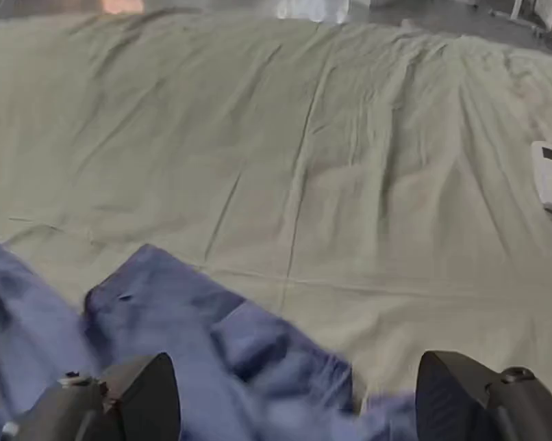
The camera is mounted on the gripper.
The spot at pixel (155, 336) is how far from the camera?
It's roughly 28.5 cm from the lens.
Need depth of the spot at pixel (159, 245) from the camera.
35.6 cm from the camera.
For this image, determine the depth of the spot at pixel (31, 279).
Around 30.5 cm.
